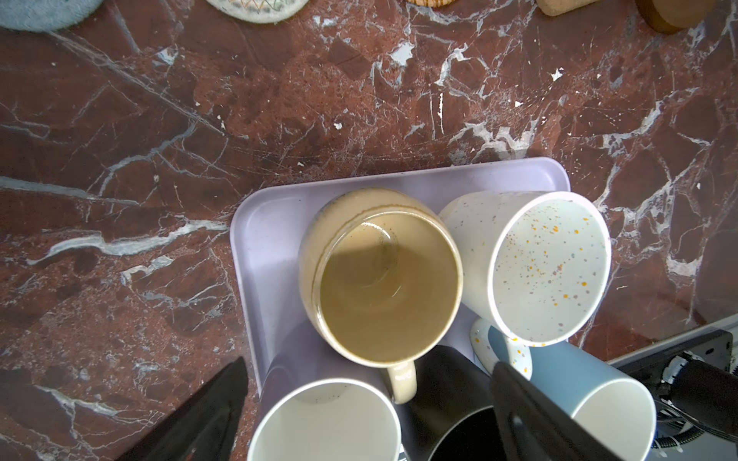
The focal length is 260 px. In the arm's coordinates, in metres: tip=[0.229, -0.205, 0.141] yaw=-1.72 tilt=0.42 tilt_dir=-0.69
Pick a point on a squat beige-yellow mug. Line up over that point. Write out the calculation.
Squat beige-yellow mug: pixel (383, 279)
Going straight down, the gripper lands at: (329, 275)
Gap right in the picture ≈ 0.040 m
Gap up in the picture ≈ 0.001 m
Picture right, in the arm's axes = (cos(yaw), sin(yaw)) = (cos(-1.72), sin(-1.72)) = (-0.149, -0.989)
Picture up, in the arm's axes = (-sin(yaw), cos(yaw)) = (0.989, -0.149)
Move = gap right × picture right + gap up × picture up = 0.040 × (-0.149, -0.989) + 0.001 × (0.989, -0.149) = (-0.005, -0.040) m
Goal = tip + move = (0.229, -0.205) + (-0.005, -0.040) = (0.224, -0.245) m
Distance to move = √((-0.005)² + (-0.040)²) = 0.040 m
Lined up already (within 0.02 m)? 0.040 ≥ 0.02, so no
